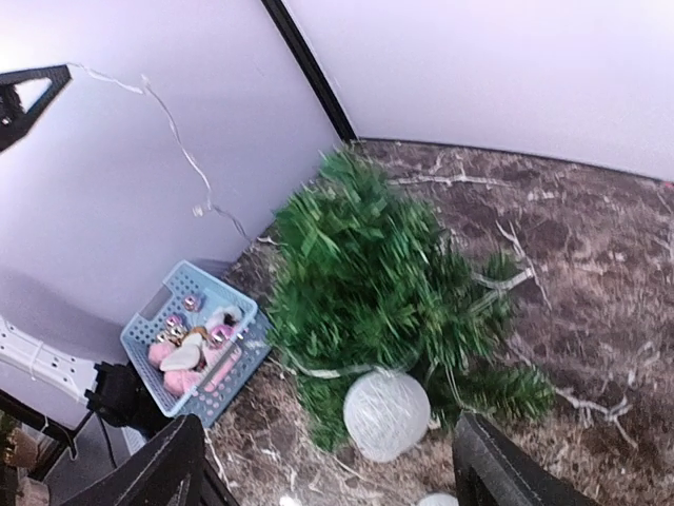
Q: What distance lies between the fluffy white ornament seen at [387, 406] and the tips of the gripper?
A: 9.3 cm
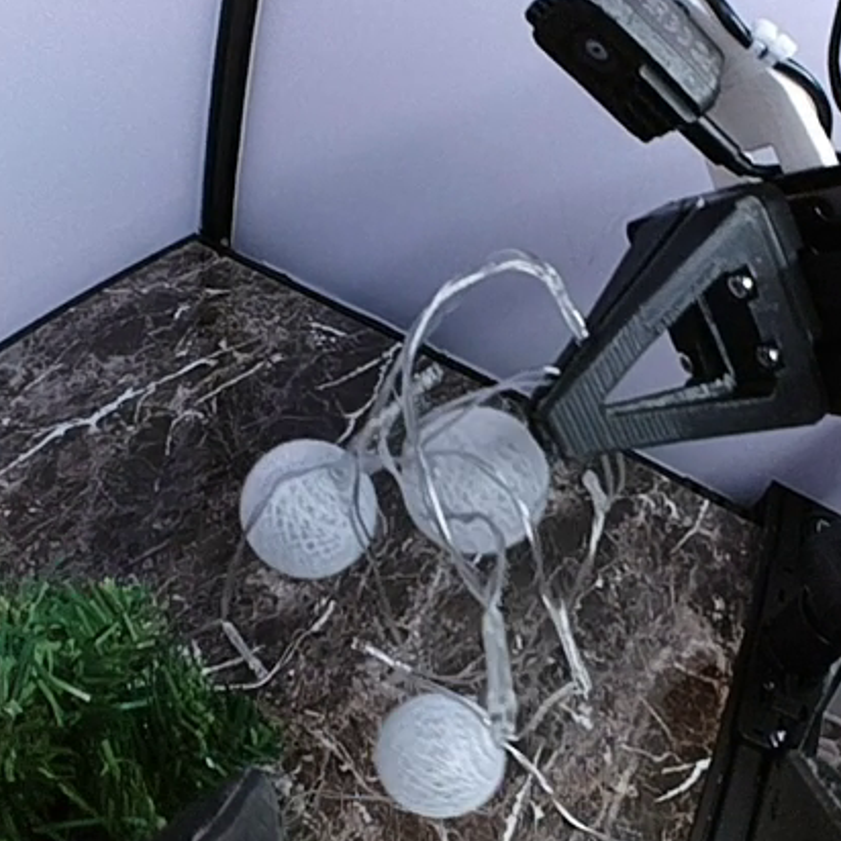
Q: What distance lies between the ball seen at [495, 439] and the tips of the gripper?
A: 10.5 cm
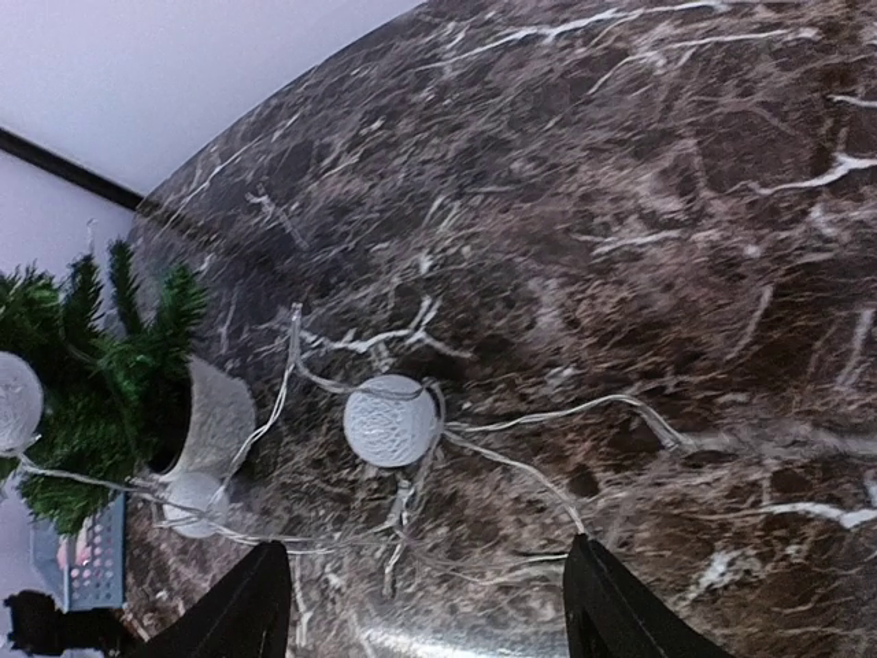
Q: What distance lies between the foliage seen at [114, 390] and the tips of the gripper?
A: 25.3 cm
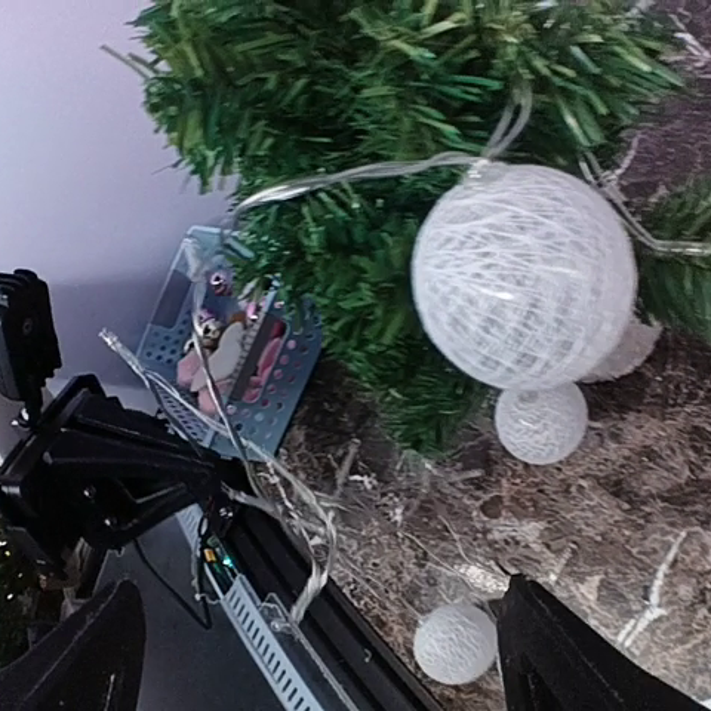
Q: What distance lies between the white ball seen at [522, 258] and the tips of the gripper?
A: 8.0 cm
